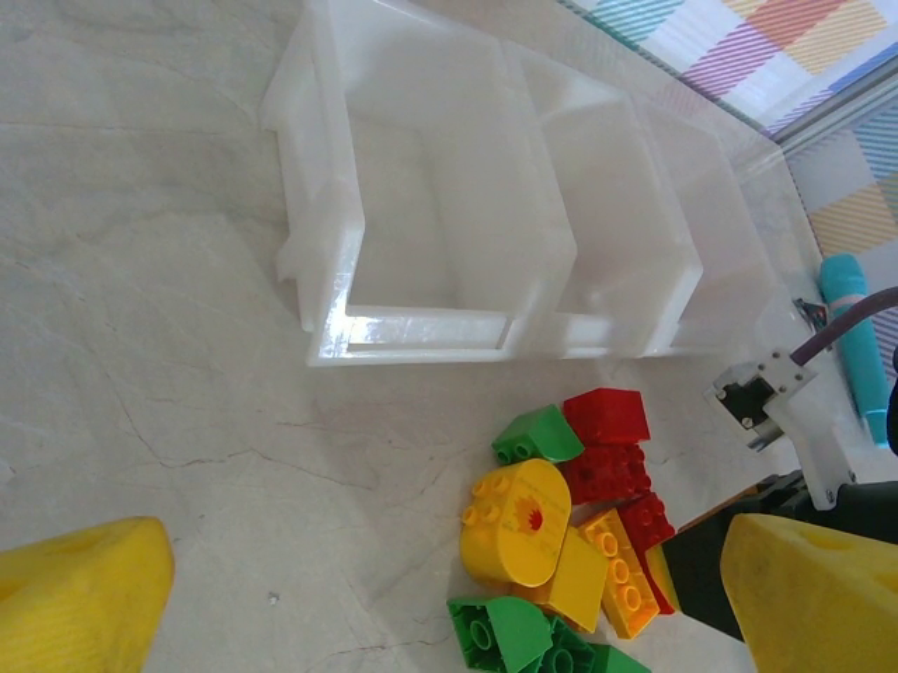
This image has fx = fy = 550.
**Question:** Does the claw lie to the left of the yellow lego located at (515, 518) here?
A: No
B: Yes
**Answer:** B

**Question:** Which horizontal side of the robot's hand does the green curved brick located at (540, 433) occupy in the photo?
A: right
B: left
**Answer:** A

**Question:** With a forward move of 30 centimeters, do the fingertips end up beyond where they'd be level with the green curved brick located at (540, 433)?
A: No
B: Yes
**Answer:** B

**Question:** Moving 31 centimeters along the pointing direction, do the gripper's fingertips undershoot the yellow lego located at (515, 518)?
A: Yes
B: No
**Answer:** B

